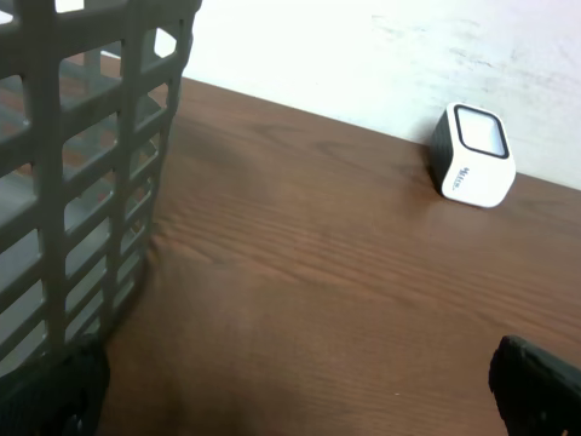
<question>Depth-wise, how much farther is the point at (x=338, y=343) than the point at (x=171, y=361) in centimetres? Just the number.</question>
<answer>4.4</answer>
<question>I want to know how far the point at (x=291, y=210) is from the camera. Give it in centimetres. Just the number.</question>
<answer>39.4</answer>
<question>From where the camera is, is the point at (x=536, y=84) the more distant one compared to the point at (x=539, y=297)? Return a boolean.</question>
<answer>True</answer>
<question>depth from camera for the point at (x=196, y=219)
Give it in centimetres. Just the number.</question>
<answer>34.6</answer>
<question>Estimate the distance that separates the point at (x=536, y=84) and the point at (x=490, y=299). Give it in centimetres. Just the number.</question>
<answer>35.9</answer>
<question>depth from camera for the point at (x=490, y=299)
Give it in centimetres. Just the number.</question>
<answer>37.2</answer>
